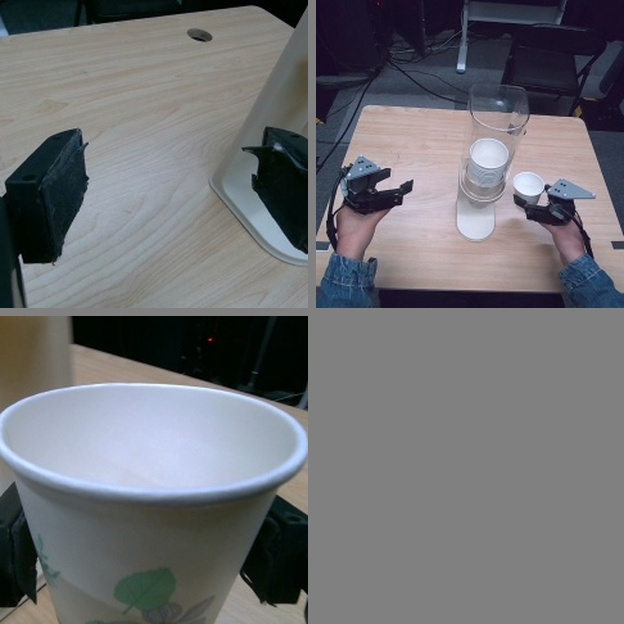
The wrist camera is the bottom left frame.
Prompt: Give the 3D distance separating the cup at [152, 509] and the spot at pixel [202, 423]. Report lengths in m.
Response: 0.059

Prompt: What depth would a depth sensor at the camera report for the spot at pixel [167, 452] (m)?
Response: 0.105

Prompt: What is the Euclidean distance between the spot at pixel [167, 452] and the spot at pixel [286, 516] (m)?
Response: 0.044

